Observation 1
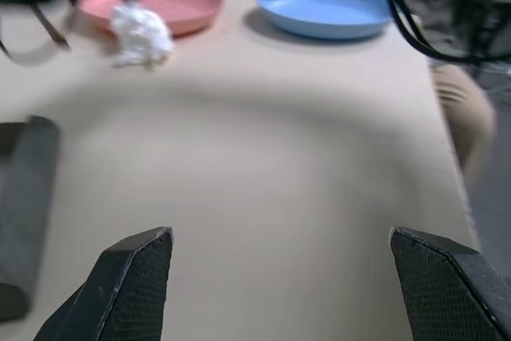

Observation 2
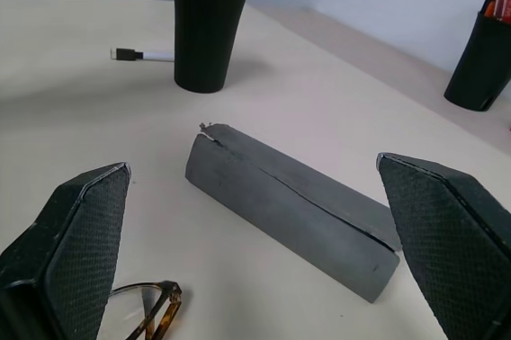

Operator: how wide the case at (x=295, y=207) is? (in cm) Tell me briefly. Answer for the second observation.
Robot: To fit around the case at (x=295, y=207), the fingers should spread 5.4 cm.
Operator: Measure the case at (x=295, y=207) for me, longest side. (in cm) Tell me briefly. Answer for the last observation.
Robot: The maximum extent of the case at (x=295, y=207) is roughly 14.8 cm.
